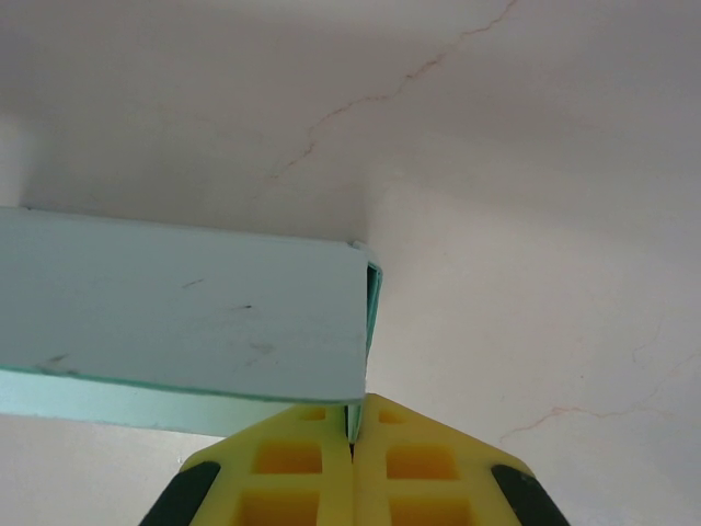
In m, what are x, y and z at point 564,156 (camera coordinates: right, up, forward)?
(0.093, 0.046, 0.184)

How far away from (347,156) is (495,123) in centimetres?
6.4

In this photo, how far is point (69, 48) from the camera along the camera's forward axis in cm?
18.1

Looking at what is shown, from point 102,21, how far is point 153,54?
2.5cm

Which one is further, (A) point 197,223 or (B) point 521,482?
(A) point 197,223

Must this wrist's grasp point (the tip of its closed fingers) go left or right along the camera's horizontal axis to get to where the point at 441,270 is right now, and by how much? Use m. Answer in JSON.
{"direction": "right", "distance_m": 0.040}

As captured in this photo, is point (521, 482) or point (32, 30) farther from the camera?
point (32, 30)

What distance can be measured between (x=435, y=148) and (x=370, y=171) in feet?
0.096

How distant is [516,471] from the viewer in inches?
2.44

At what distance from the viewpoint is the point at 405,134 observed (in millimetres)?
183

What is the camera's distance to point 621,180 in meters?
0.185

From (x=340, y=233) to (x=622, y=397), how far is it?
0.491ft

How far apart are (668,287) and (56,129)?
27.8 centimetres

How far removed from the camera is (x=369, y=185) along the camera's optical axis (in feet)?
0.610

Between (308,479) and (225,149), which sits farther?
(225,149)

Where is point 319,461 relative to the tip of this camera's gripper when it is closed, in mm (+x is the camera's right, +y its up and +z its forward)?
(-6, 1, -23)

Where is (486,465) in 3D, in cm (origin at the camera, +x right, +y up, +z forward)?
(2.0, -3.0, 6.3)

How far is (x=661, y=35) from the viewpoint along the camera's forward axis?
177mm

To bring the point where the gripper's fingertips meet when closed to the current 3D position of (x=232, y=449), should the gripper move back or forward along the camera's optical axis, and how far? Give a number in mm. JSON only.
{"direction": "back", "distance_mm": 26}

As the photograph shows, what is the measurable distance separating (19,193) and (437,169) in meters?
0.184

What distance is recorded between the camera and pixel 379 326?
0.192m

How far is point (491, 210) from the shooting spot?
0.613ft

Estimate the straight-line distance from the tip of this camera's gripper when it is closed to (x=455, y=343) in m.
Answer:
0.110

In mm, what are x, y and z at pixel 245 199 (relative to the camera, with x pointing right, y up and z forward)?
(-45, 27, 187)

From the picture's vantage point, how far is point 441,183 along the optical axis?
0.609ft
